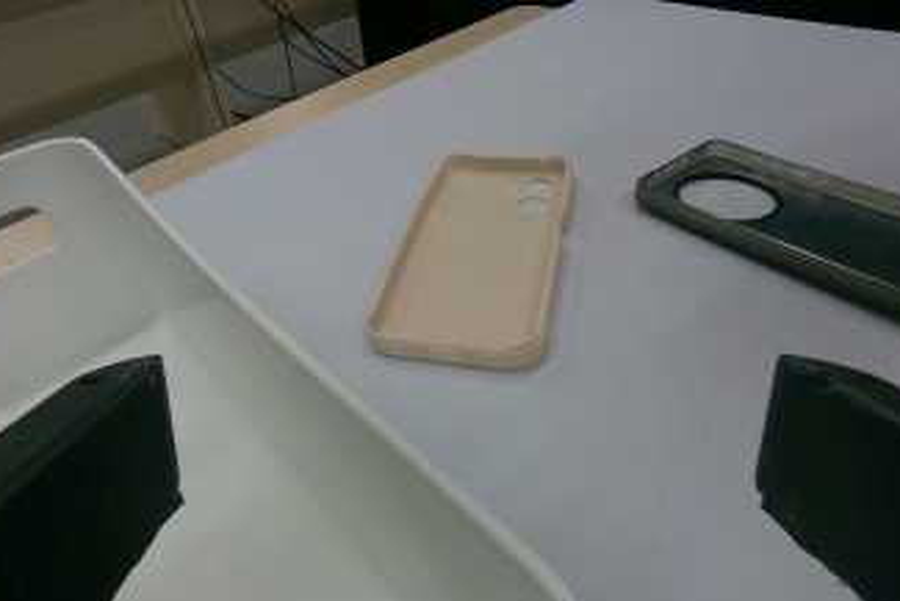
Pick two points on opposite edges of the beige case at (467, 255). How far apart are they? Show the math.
Physical size ≈ 8.4 cm
Opposite edges: (399, 245), (558, 270)
Size in the image = sqrt((558 - 399)^2 + (270 - 245)^2) = 161 px
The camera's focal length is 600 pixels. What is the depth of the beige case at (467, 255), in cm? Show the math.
Depth = focal length * physical size / size in the image = 600 * 8.4 / 161 = 31.3 cm
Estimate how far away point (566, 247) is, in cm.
31.7
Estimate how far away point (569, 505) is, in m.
0.208
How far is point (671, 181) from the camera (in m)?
0.345
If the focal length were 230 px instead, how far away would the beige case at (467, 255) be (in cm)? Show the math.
Depth = focal length * physical size / size in the image = 230 * 8.4 / 161 = 12.0 cm
